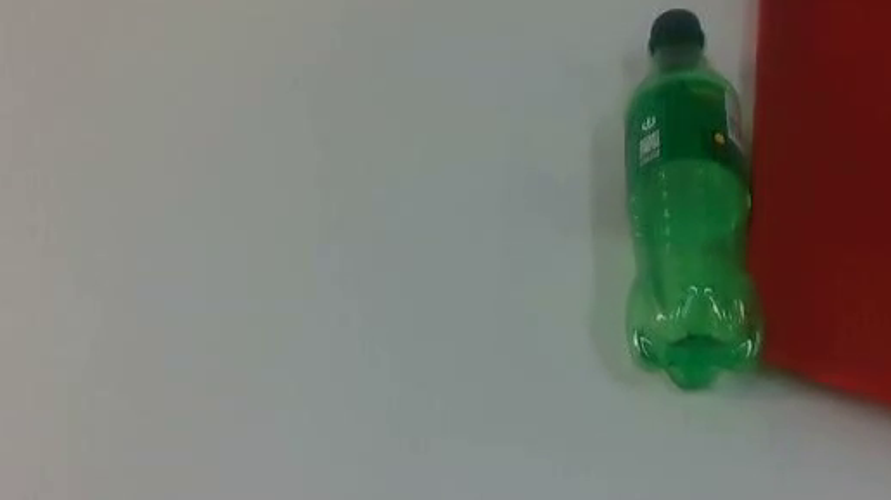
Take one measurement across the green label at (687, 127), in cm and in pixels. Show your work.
Actual size ~ 5.5 cm
Opposite edges: (629, 125), (739, 129)
Size in the image = sqrt((739 - 629)**2 + (129 - 125)**2) = 110 px
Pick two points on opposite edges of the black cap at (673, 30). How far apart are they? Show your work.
Actual size ~ 2.8 cm
Opposite edges: (651, 33), (701, 27)
Size in the image = sqrt((701 - 651)**2 + (33 - 27)**2) = 50 px
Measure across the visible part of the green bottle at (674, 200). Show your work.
Actual size ~ 5.8 cm
Opposite edges: (629, 204), (749, 194)
Size in the image = sqrt((749 - 629)**2 + (204 - 194)**2) = 120 px
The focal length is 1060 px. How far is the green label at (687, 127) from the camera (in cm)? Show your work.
Distance = focal length * actual size / size in the image = 1060 * 5.5 / 110 = 53.0 cm
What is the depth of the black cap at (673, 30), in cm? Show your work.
Distance = focal length * actual size / size in the image = 1060 * 2.8 / 50 = 59.4 cm
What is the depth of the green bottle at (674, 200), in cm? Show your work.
Distance = focal length * actual size / size in the image = 1060 * 5.8 / 120 = 51.2 cm
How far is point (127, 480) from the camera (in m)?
0.466
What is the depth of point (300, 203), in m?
0.569
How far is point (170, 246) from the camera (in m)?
0.549
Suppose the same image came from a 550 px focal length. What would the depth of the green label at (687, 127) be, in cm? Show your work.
Distance = focal length * actual size / size in the image = 550 * 5.5 / 110 = 27.5 cm
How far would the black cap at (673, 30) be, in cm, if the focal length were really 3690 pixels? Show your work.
Distance = focal length * actual size / size in the image = 3690 * 2.8 / 50 = 206.6 cm
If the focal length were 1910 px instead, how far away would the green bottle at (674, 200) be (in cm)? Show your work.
Distance = focal length * actual size / size in the image = 1910 * 5.8 / 120 = 92.3 cm
